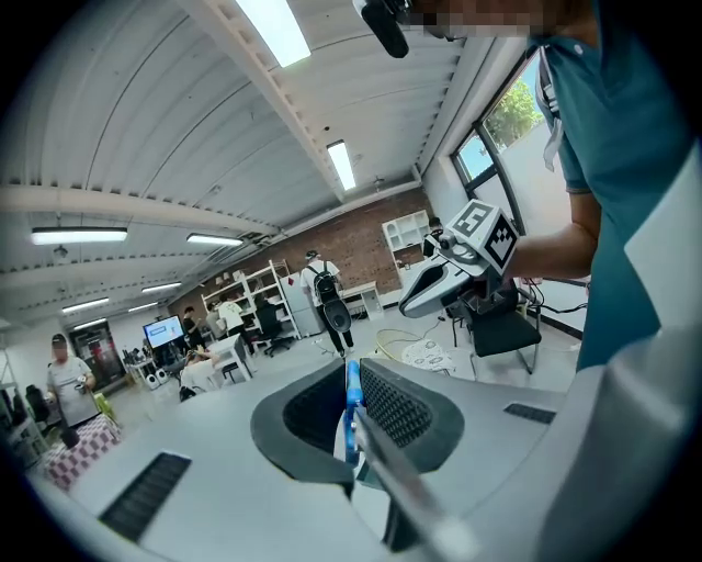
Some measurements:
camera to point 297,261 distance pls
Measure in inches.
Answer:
193.4 in.
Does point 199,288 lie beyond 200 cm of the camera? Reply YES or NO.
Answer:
YES.
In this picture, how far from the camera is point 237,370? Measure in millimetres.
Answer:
3170 mm.
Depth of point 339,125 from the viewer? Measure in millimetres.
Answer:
1841 mm.
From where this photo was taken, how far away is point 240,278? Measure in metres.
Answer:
4.366 m.
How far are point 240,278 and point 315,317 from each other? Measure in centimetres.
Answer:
255.8 cm.
